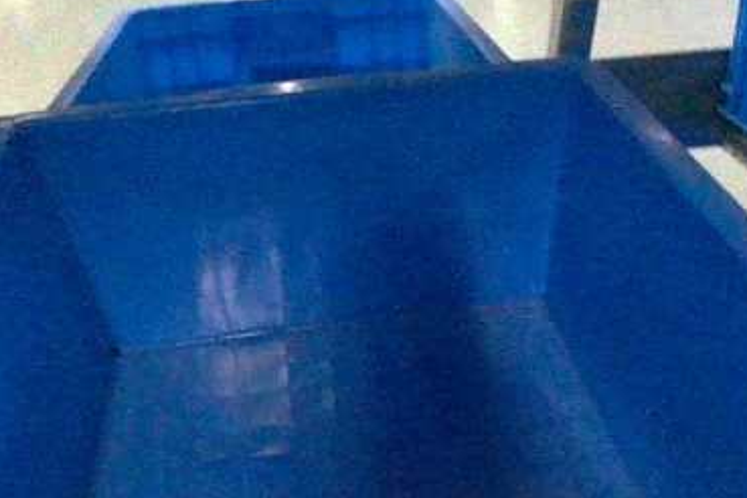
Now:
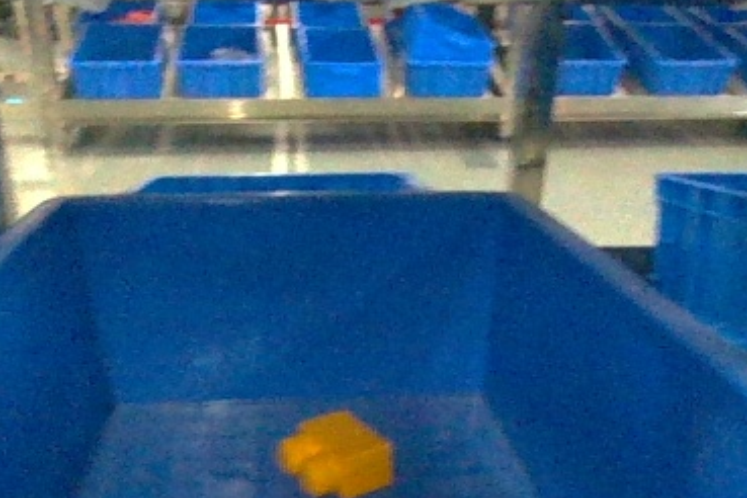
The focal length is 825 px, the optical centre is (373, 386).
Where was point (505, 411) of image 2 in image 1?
[576, 338]
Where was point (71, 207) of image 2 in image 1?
[35, 133]
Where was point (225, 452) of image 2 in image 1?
[255, 414]
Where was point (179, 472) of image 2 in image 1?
[205, 444]
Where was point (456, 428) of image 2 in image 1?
[518, 356]
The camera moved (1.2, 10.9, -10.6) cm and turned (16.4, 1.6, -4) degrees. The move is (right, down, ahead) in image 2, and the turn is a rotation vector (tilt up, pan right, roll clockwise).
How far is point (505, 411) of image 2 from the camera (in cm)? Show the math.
Same point in image 1: (576, 338)
Lens distortion: small
With the camera's turn undone = (576, 338) rotated by (-16.4, -1.6, 4) degrees = (551, 591)
Shift in y = 591 - 411 = 180 px
Pixels from centre = 591 - 386 = 205 px
Depth = (focal length × move down - pixels from centre × move ahead) / shift = (825 × 10.9 - 205 × (-10.6)) / 180 = (8992.5 - (-2173)) / 180 = 11165.5 / 180 = 62.0 cm
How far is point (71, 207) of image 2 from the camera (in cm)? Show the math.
Same point in image 1: (35, 133)
Lens distortion: small
With the camera's turn undone = (35, 133) rotated by (-16.4, -1.6, 4) degrees = (35, 353)
Shift in y = 353 - 207 = 146 px
Pixels from centre = 353 - 386 = -33 px
Depth = (focal length × move down - pixels from centre × move ahead) / shift = (825 × 10.9 - (-33) × (-10.6)) / 146 = (8992.5 - 349.8) / 146 = 8642.7 / 146 = 59.2 cm
